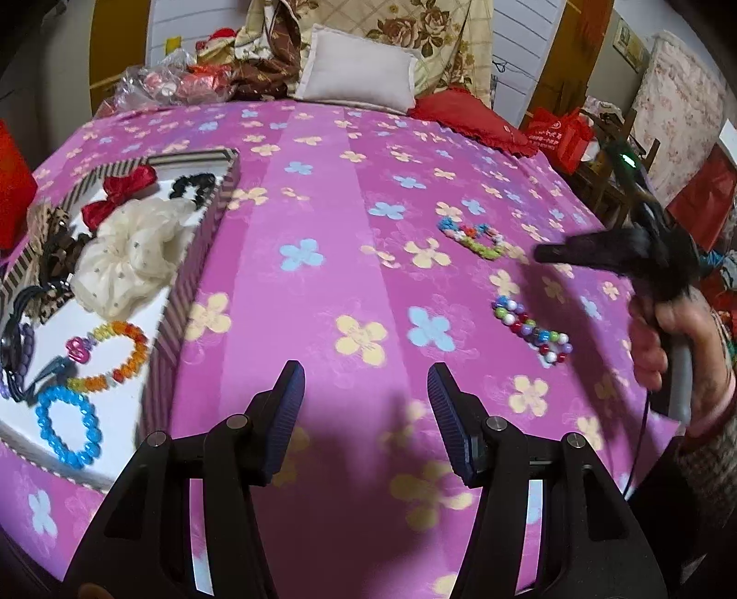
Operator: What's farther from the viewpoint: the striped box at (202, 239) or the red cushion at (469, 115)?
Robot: The more distant is the red cushion.
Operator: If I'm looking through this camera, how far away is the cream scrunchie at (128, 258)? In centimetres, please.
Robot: 14.6 cm from the camera.
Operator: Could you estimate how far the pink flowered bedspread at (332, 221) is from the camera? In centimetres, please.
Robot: I'd estimate 26.6 cm.
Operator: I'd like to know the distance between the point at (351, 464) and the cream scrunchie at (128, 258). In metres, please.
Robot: Estimated: 0.197 m.
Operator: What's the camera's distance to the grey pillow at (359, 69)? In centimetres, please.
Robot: It's about 71.1 cm away.
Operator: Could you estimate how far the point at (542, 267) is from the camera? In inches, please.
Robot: It's roughly 12.0 in from the lens.
